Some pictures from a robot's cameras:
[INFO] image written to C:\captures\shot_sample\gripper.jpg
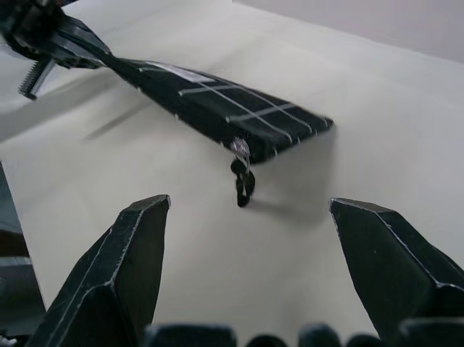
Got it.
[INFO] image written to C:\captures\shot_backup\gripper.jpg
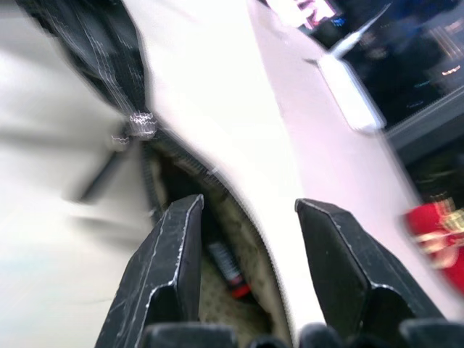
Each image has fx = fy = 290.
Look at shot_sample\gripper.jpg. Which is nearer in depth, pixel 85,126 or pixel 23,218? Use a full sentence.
Of pixel 85,126 and pixel 23,218, the camera is closer to pixel 23,218.

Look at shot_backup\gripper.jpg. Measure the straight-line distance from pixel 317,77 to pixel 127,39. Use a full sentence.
Pixel 317,77 and pixel 127,39 sit about 63.6 cm from each other.

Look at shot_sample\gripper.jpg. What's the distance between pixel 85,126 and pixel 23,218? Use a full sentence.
The Euclidean distance from pixel 85,126 to pixel 23,218 measures 11.3 cm.

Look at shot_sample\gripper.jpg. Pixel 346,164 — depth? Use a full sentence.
The depth of pixel 346,164 is 21.8 cm.

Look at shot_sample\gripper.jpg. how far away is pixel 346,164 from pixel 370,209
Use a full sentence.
distance from pixel 370,209 to pixel 346,164 is roughly 15.0 cm

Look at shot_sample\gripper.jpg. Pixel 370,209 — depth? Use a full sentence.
The z-distance from the camera to pixel 370,209 is 7.9 cm.

